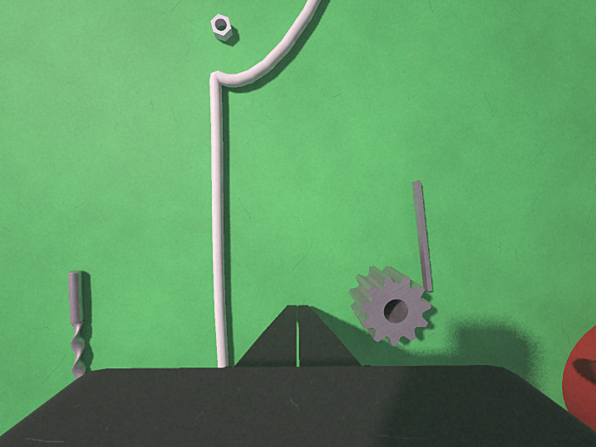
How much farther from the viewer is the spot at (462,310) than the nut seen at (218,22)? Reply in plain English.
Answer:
Behind the nut seen at (218,22), at a greater camera distance, sits the spot at (462,310), by 2.5 centimetres.
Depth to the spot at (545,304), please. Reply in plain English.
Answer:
The spot at (545,304) appears at a camera distance of 15.9 centimetres.
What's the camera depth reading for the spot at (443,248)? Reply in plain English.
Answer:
The depth of the spot at (443,248) is 15.2 centimetres.
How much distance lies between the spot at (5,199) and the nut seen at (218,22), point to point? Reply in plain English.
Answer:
In the real scene, the spot at (5,199) and the nut seen at (218,22) are separated by 15.3 centimetres, point to point.
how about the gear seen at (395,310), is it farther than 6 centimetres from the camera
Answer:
Yep.
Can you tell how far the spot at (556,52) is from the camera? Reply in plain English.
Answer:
In camera coordinates, the spot at (556,52) has a depth of 14.6 centimetres.
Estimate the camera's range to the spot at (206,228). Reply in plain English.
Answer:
The photo places the spot at (206,228) at a depth of 14.3 centimetres.
